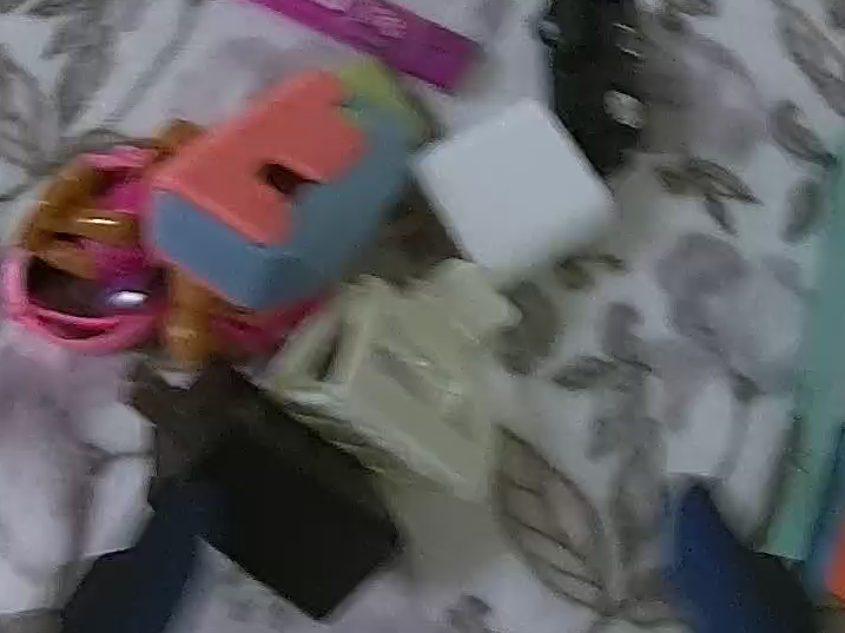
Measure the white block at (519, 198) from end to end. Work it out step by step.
True span ≈ 4.2 cm
Endpoints: (472, 123), (558, 260)
Span in pixels = √((558 − 472)² + (260 − 123)²) = 162 px
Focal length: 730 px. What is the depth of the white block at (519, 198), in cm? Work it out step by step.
Distance from the camera = focal length × true span ÷ span in pixels = 730 × 4.2 ÷ 162 = 18.9 cm
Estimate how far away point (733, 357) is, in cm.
20.6
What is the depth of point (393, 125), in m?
0.182
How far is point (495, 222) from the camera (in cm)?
18.1
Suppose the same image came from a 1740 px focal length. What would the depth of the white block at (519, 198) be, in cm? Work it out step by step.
Distance from the camera = focal length × true span ÷ span in pixels = 1740 × 4.2 ÷ 162 = 45.1 cm
